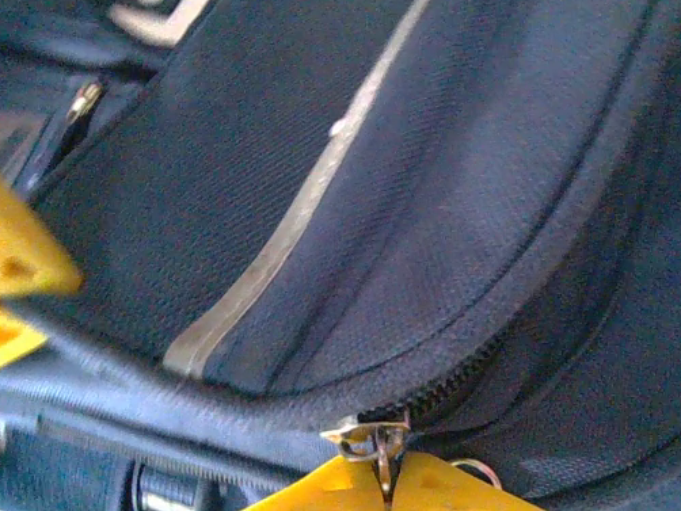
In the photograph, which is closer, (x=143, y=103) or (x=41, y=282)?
(x=41, y=282)

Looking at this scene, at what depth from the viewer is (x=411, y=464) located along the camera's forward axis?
82 millimetres

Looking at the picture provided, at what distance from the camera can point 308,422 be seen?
0.289ft

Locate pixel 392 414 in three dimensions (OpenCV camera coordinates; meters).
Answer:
(0.009, 0.027, 0.089)

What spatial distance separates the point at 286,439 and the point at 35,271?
0.217 ft

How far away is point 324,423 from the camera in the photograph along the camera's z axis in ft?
0.29

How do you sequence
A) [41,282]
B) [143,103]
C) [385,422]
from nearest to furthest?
[385,422], [41,282], [143,103]

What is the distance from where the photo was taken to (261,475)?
117 mm

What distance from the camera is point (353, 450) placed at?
86 mm

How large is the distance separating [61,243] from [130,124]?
0.04 metres

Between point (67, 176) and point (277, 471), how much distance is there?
9.4 cm

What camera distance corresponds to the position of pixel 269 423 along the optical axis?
90 mm

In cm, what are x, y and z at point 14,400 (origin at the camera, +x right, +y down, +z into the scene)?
(-8.7, 3.9, 14.6)

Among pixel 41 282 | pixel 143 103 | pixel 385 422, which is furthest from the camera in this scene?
pixel 143 103

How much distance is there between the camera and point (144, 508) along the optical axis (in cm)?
19.2

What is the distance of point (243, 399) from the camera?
0.306 ft

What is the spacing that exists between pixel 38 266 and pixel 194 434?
51 mm

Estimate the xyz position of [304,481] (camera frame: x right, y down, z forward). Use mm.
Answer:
(-5, 33, 77)

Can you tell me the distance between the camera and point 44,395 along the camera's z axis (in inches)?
5.43

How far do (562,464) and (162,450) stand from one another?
0.09m
